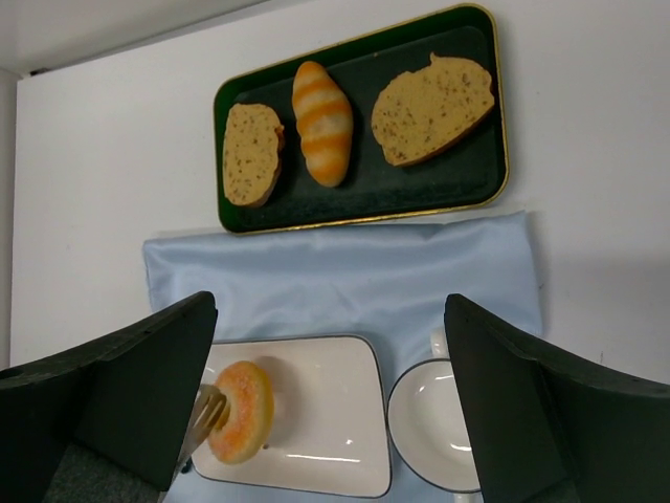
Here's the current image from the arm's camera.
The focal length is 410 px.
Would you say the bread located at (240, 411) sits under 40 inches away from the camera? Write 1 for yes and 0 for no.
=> 1
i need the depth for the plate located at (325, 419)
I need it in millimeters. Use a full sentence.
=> The plate located at (325, 419) lies at roughly 414 millimeters from the camera.
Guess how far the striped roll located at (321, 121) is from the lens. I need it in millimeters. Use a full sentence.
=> The camera is separated from the striped roll located at (321, 121) by 397 millimeters.
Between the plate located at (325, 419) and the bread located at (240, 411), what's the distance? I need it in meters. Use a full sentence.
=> The real-world distance between the plate located at (325, 419) and the bread located at (240, 411) is approximately 0.08 meters.
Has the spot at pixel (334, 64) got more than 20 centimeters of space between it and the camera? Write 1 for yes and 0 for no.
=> 1
